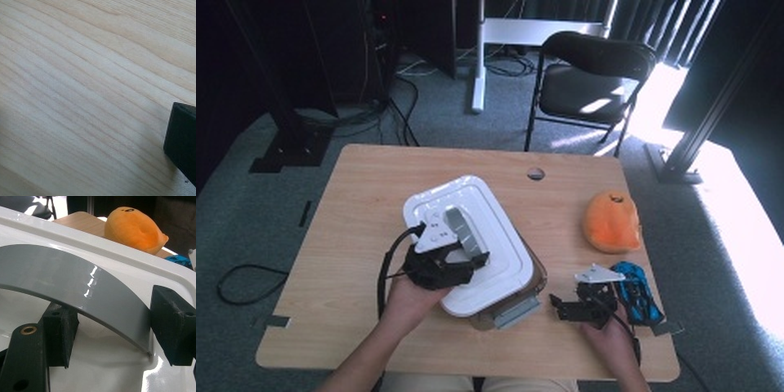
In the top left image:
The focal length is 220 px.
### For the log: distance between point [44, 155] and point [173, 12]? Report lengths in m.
0.123 metres

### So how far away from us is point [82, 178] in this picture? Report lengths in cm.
9.4 centimetres

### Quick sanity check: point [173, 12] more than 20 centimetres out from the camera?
no

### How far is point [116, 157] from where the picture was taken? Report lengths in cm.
10.1 centimetres

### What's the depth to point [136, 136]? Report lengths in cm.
10.8 centimetres

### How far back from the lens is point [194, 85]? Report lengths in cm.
12.8 centimetres

